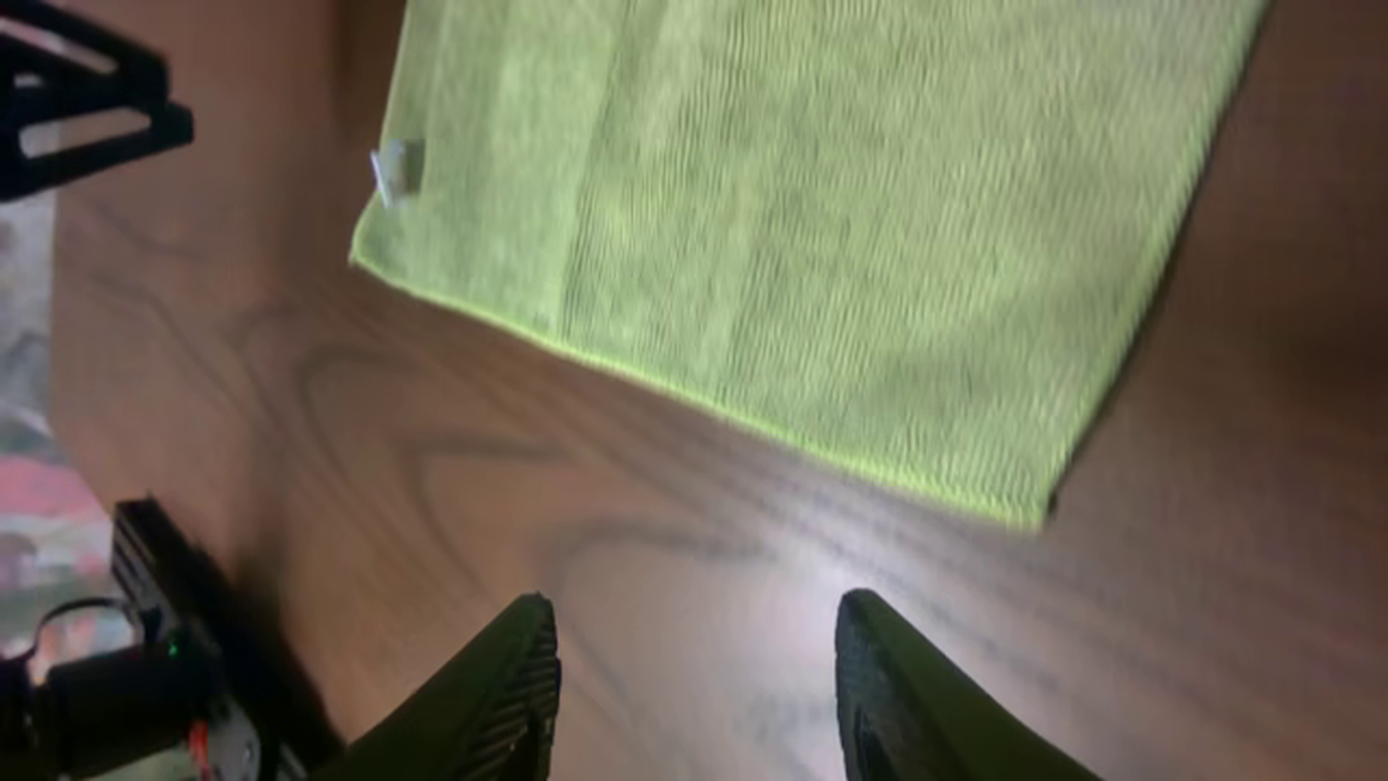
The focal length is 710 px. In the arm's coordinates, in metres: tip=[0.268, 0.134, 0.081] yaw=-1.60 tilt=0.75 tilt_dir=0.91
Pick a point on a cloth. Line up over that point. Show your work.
Cloth: at (816, 207)
Going straight down, the gripper lands at: (925, 528)
Offset right in the image ≈ -0.029 m
Offset up in the image ≈ 0.081 m
Image right, in the arm's axes = (cos(yaw), sin(yaw)) = (cos(-1.60), sin(-1.60)) = (-0.029, -1.000)
Image up, in the arm's axes = (-sin(yaw), cos(yaw)) = (1.000, -0.029)
Move = offset right × image right + offset up × image up = -0.029 × (-0.029, -1.000) + 0.081 × (1.000, -0.029) = (0.082, 0.027) m
New position = tip + move = (0.268, 0.134) + (0.082, 0.027) = (0.350, 0.161) m
Length of the move = √(0.082² + 0.027²) = 0.086 m
Lined up before the move (within 0.02 m)? 0.086 ≥ 0.02, so no
